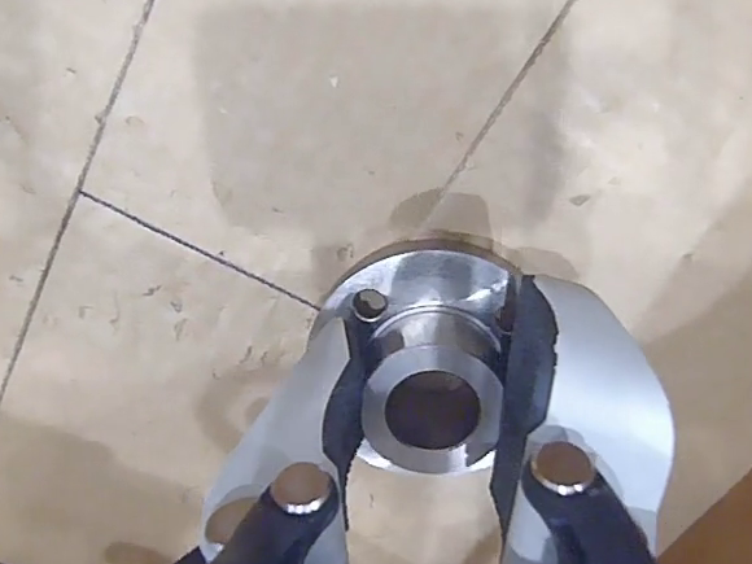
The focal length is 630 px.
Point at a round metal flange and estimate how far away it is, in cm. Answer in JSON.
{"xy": [433, 302], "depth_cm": 12.1}
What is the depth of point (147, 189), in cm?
11.6
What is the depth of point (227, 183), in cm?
11.7
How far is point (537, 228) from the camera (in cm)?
12.5
